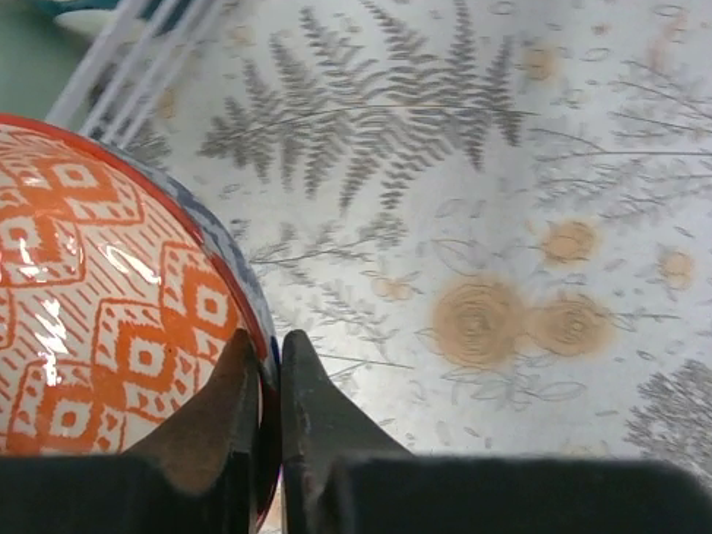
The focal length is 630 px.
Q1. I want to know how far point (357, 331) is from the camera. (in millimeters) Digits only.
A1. 323

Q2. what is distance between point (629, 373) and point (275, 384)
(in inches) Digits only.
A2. 9.3

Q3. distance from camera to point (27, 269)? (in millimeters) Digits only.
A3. 159

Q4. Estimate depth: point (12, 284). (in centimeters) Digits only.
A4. 16.0

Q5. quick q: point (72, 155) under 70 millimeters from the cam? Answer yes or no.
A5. No

